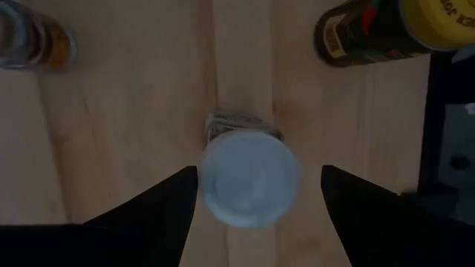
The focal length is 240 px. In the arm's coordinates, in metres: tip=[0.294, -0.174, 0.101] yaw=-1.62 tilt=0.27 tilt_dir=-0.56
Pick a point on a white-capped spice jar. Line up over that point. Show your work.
White-capped spice jar: at (249, 179)
Spot straight below the gripper: (261, 177)
Error right in the picture ~ -0.006 m
Error up in the picture ~ 0.000 m
Picture right, in the arm's axes = (cos(yaw), sin(yaw)) = (cos(-1.62), sin(-1.62)) = (-0.049, -0.999)
Picture up, in the arm's axes = (-sin(yaw), cos(yaw)) = (0.999, -0.049)
Move = error right * picture right + error up * picture up = -0.006 * (-0.049, -0.999) + 0.000 * (0.999, -0.049) = (0.000, 0.006) m
Goal = tip + move = (0.294, -0.174) + (0.000, 0.006) = (0.294, -0.168) m
Distance to move = sqrt(0.000**2 + 0.006**2) = 0.006 m
Already lined up (within 0.02 m)? 0.006 < 0.02, so yes
